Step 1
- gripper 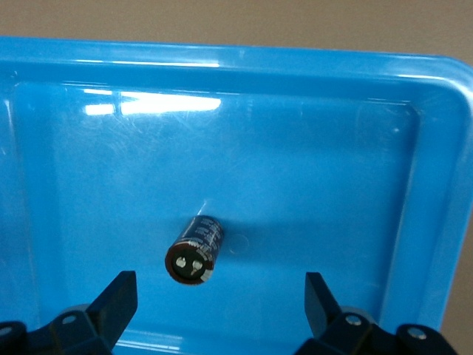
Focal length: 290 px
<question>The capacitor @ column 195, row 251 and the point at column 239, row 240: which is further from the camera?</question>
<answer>the point at column 239, row 240</answer>
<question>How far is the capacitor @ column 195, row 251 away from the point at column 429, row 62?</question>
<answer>~6.4 inches</answer>
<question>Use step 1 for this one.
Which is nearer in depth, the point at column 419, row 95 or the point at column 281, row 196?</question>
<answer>the point at column 419, row 95</answer>
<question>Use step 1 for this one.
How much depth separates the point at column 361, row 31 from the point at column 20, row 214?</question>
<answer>~1.8 inches</answer>
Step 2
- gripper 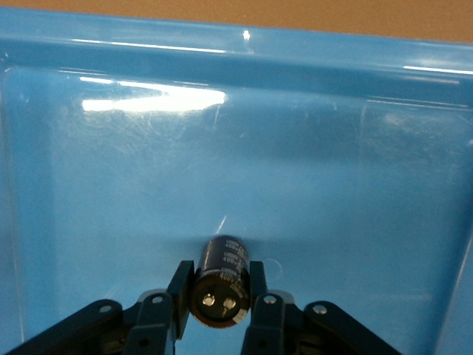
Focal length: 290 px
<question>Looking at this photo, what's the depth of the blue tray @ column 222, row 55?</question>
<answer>~5.3 inches</answer>
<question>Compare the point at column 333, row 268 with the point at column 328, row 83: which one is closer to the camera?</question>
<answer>the point at column 328, row 83</answer>
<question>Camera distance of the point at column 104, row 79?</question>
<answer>~6.4 inches</answer>
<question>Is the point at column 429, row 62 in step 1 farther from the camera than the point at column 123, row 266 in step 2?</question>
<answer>nope</answer>
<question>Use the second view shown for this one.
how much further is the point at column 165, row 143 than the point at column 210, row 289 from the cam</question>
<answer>~1.4 inches</answer>
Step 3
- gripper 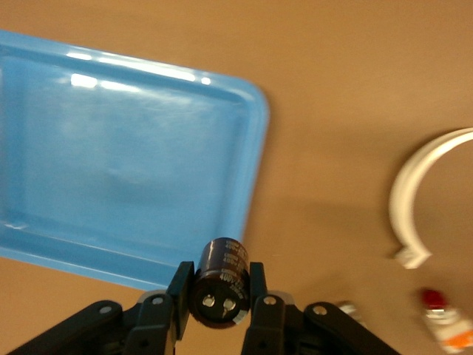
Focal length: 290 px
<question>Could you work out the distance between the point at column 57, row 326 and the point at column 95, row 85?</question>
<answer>~11.3 inches</answer>
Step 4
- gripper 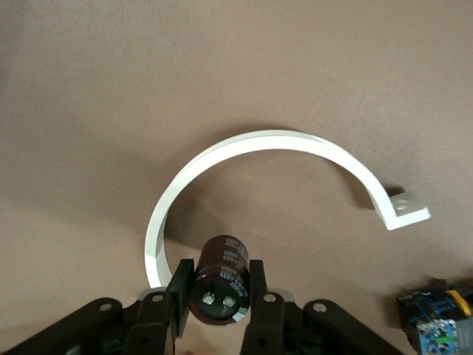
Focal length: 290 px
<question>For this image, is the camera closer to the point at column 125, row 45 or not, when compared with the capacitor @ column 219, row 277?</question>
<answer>nope</answer>
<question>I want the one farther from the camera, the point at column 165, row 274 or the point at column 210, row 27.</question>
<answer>the point at column 165, row 274</answer>
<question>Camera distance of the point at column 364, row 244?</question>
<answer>~7.8 inches</answer>
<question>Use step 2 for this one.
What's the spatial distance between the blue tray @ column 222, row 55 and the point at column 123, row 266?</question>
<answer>~5.7 inches</answer>
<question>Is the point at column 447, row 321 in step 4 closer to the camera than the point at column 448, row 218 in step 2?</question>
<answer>nope</answer>
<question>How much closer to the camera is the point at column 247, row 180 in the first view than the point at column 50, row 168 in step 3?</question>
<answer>5.7 inches</answer>
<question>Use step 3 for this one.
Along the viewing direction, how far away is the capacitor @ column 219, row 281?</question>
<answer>~5.2 inches</answer>
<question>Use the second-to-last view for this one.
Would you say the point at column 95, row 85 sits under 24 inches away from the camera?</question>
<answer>yep</answer>
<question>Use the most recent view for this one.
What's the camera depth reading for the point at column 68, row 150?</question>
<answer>~7.0 inches</answer>
